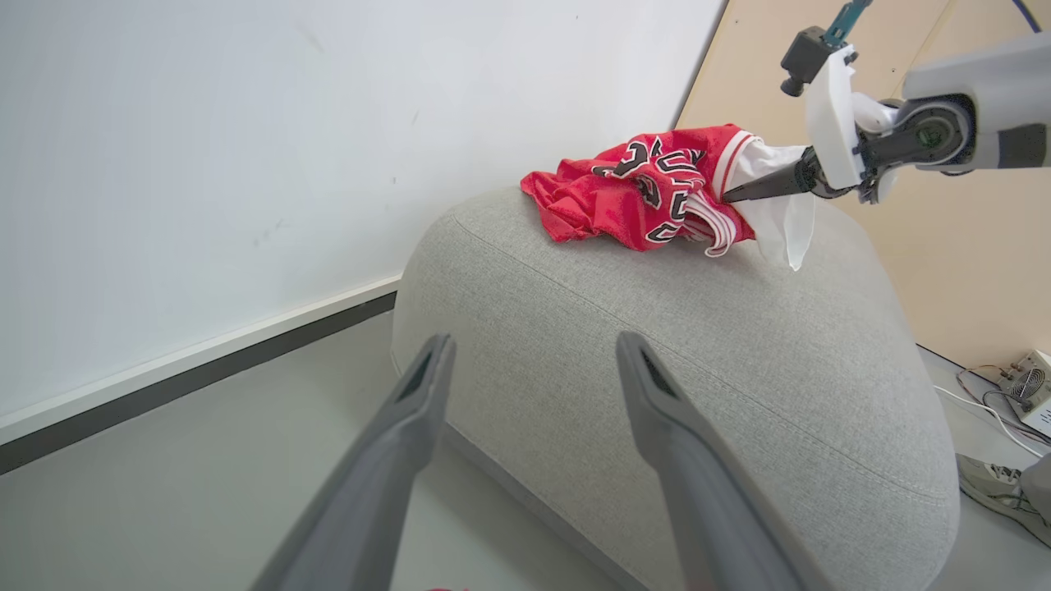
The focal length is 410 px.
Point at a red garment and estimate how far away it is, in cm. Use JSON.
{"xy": [640, 194], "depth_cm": 36.7}
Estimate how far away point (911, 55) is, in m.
1.012
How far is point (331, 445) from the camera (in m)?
0.502
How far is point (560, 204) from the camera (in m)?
0.388
